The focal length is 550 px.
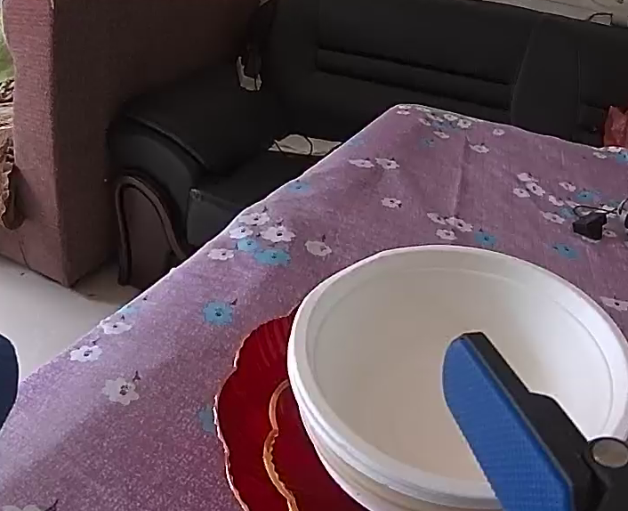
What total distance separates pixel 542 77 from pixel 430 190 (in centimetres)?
109.8

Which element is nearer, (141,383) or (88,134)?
(141,383)

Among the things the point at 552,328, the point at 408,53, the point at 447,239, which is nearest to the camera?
the point at 552,328

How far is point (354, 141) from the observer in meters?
0.66

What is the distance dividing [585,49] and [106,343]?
1559mm

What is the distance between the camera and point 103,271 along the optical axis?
163.7cm

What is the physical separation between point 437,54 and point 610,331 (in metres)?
1.47

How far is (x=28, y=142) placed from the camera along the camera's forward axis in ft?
4.19

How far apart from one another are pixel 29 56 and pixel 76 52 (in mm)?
122

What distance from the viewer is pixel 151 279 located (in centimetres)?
156.0

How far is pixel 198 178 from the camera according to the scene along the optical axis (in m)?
1.36

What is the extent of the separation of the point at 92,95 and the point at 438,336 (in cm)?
126.7

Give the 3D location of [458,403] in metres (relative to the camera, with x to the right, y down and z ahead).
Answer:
(0.033, 0.034, 0.117)

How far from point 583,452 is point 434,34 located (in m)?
1.63

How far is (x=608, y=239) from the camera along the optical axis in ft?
1.69

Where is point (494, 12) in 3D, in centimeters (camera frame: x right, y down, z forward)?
(57.7, -71.8, 149.8)

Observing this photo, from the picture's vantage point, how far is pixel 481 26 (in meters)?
1.49

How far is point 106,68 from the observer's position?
1.28 meters

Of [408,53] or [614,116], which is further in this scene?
[408,53]

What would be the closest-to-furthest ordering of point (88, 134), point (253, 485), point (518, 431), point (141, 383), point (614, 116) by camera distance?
point (518, 431) → point (253, 485) → point (141, 383) → point (614, 116) → point (88, 134)

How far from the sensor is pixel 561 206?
22.58 inches

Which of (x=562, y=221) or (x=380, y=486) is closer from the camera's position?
(x=380, y=486)

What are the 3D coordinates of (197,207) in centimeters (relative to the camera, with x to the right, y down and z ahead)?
(-29.3, -11.9, 135.8)
